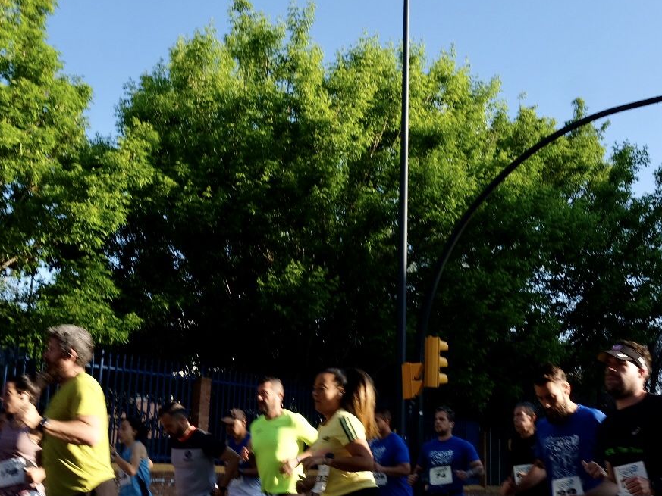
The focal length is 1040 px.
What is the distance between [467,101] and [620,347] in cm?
2452

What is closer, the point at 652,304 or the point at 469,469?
the point at 469,469

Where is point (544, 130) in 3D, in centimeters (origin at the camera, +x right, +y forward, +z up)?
(627, 3004, 345)

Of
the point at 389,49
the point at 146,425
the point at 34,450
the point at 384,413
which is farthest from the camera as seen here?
the point at 389,49

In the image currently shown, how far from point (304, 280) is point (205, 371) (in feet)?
11.2

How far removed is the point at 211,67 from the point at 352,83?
12.6ft

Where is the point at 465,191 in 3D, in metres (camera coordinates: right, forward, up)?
(2.96, 22.55, 1.24)

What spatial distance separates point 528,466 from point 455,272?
13.7m

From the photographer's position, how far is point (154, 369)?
54.8ft

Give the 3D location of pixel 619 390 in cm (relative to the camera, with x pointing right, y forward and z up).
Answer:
(134, 469, -66)

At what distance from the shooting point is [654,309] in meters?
26.8

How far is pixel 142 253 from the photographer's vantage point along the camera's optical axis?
23.1 meters

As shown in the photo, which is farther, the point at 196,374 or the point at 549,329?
the point at 549,329

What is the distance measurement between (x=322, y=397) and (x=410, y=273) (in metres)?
17.0

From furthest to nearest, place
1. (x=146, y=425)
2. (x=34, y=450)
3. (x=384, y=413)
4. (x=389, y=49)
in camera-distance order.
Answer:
(x=389, y=49)
(x=146, y=425)
(x=384, y=413)
(x=34, y=450)

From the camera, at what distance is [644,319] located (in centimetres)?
2734

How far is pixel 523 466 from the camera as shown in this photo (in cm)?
837

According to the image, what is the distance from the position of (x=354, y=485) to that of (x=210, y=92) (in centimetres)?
1845

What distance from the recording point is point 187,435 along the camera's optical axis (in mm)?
8896

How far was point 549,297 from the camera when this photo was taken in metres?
27.5

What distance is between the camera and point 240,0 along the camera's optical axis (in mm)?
25732

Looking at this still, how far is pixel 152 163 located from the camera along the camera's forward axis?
21849 millimetres
